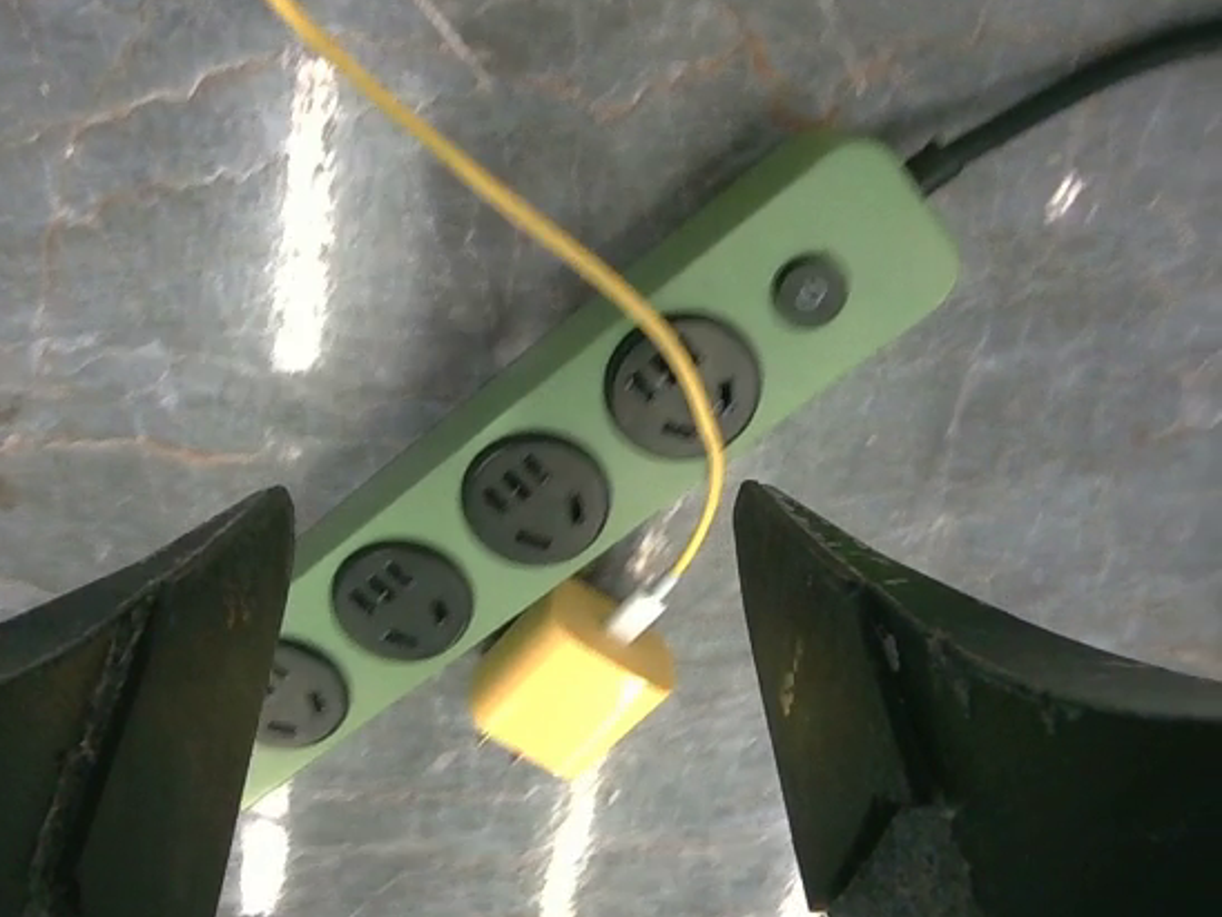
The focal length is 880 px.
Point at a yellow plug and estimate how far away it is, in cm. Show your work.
Pixel: (560, 690)
Endpoints: (504, 745), (611, 638)
Apparent size = √((611 - 504)² + (745 - 638)²) = 151 px
Real size ≈ 4.3 cm
Distance from the camera = focal length × real size / apparent size = 880 × 4.3 / 151 = 25.1 cm
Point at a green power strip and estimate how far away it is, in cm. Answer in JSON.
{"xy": [832, 197], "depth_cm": 18.8}
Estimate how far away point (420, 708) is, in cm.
27.4
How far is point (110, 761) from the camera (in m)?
0.08
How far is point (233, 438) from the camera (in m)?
0.24
